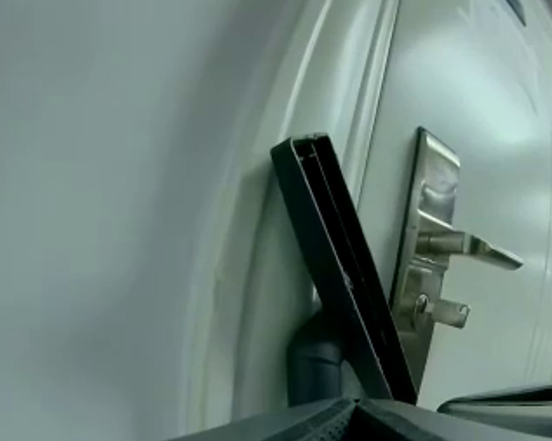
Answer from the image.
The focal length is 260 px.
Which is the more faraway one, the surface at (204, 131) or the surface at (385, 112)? The surface at (385, 112)
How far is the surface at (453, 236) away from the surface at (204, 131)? 229 millimetres
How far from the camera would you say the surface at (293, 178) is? 148 millimetres
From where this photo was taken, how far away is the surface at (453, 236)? 211 millimetres
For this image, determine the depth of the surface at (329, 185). 169 millimetres
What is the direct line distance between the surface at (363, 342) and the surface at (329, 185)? 106 millimetres
